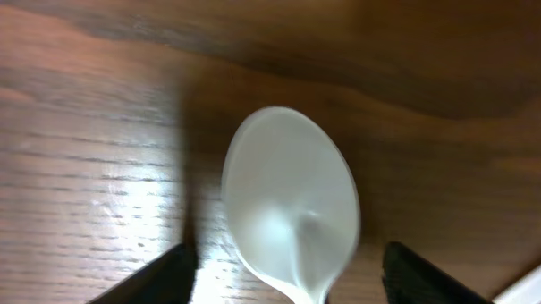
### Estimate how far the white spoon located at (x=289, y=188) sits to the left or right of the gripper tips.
right: 0.2 cm

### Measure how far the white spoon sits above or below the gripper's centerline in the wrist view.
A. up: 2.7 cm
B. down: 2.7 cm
A

